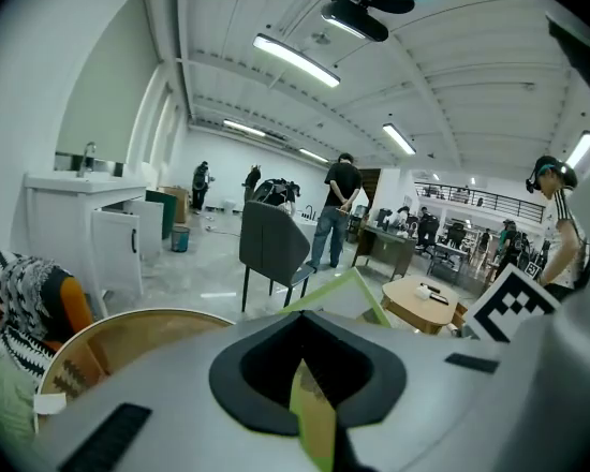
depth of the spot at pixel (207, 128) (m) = 3.845
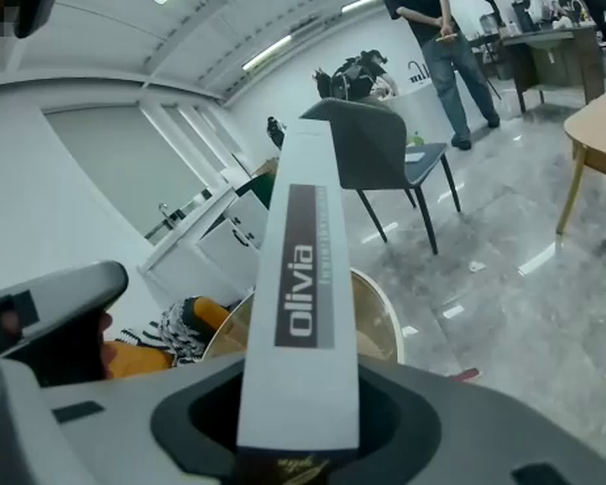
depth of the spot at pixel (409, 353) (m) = 0.598
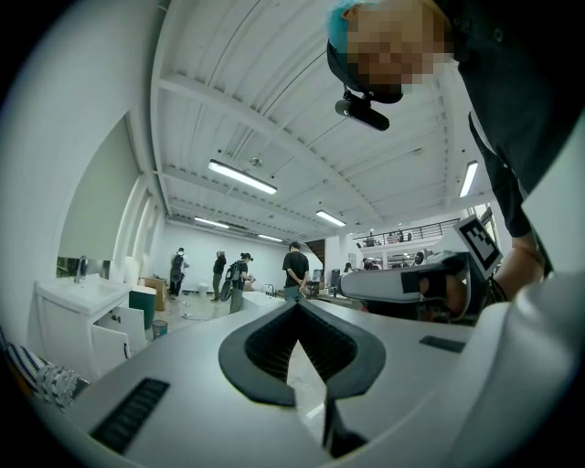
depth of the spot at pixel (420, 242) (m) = 4.761
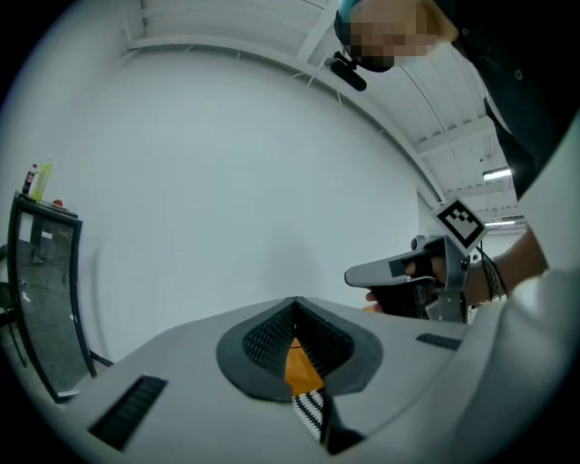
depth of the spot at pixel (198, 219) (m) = 0.594
